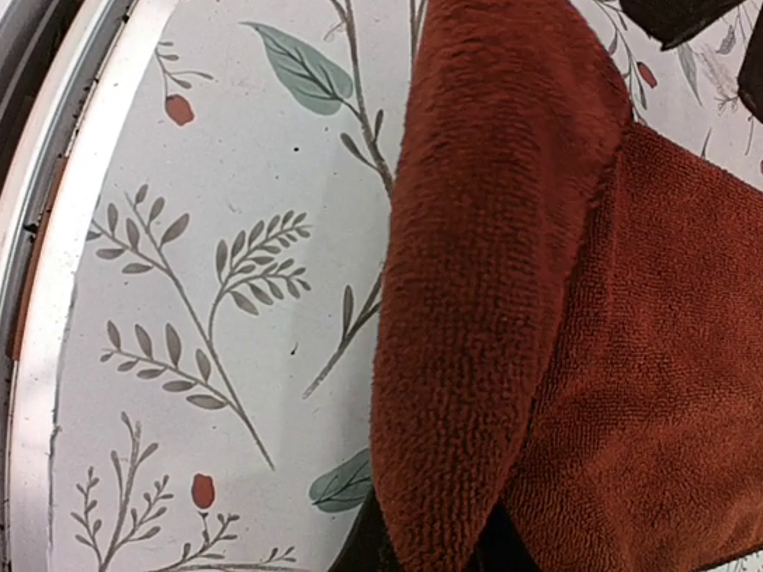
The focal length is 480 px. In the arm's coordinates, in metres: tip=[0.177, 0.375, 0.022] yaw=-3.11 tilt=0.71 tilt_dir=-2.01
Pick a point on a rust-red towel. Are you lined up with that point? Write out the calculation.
Rust-red towel: pixel (616, 357)
Going straight down, the gripper lands at: (432, 475)
Gap right in the picture ≈ 0.060 m
Gap up in the picture ≈ 0.020 m
Picture right, in the arm's axes = (cos(yaw), sin(yaw)) = (cos(-3.11), sin(-3.11)) = (-1.000, -0.032)
Picture up, in the arm's axes = (-sin(yaw), cos(yaw)) = (0.032, -1.000)
Move = gap right × picture right + gap up × picture up = 0.060 × (-1.000, -0.032) + 0.020 × (0.032, -1.000) = (-0.059, -0.022) m
New position = tip + move = (0.177, 0.375) + (-0.059, -0.022) = (0.118, 0.353) m
Distance to move = √((-0.059)² + (-0.022)²) = 0.063 m
Lined up (within 0.02 m)? 0.063 ≥ 0.02, so no
